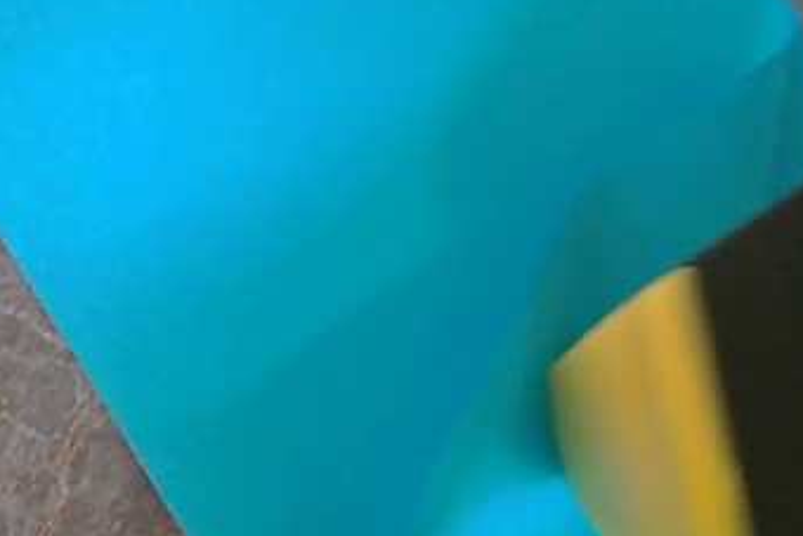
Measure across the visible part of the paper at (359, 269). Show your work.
Physical span ≈ 9.4 cm
Edges: (119, 417), (788, 5)
Span in pixels = √((788 - 119)² + (417 - 5)²) = 786 px
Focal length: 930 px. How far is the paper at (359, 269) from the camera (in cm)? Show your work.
Depth = focal length · physical span / span in pixels = 930 · 9.4 / 786 = 11.1 cm
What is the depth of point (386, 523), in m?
0.105
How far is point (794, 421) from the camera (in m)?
0.066
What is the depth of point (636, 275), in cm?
11.0
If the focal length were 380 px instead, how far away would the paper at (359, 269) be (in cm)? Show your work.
Depth = focal length · physical span / span in pixels = 380 · 9.4 / 786 = 4.5 cm
